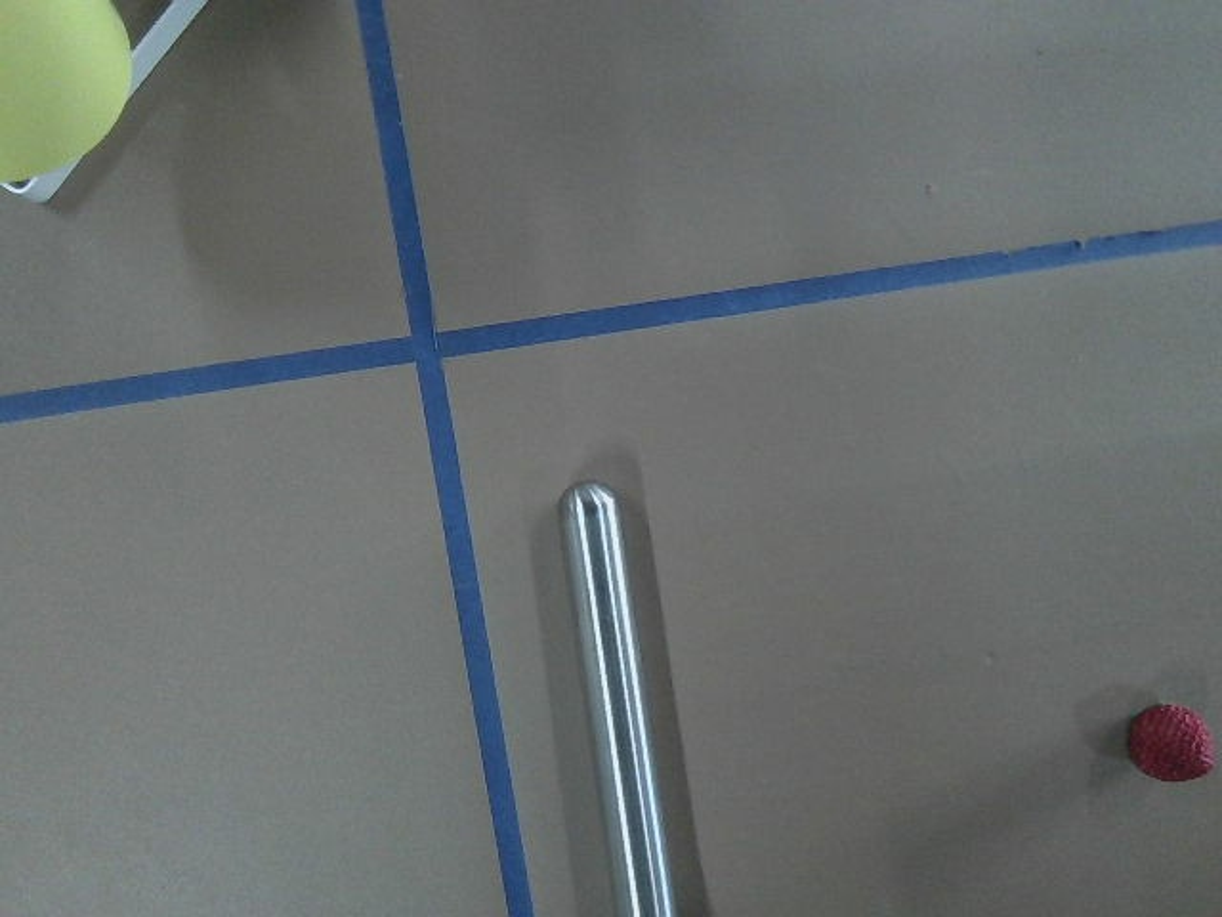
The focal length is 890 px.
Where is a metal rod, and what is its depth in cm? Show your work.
Position in the image: (587, 507)
Opposite edges: (589, 705), (644, 697)
Apparent size = sqrt((644 - 589)**2 + (705 - 697)**2) = 56 px
True size ~ 2.1 cm
Distance from the camera = focal length * true size / apparent size = 890 * 2.1 / 56 = 33.4 cm
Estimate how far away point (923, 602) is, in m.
0.360
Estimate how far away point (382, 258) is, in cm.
33.4
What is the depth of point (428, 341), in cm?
33.7
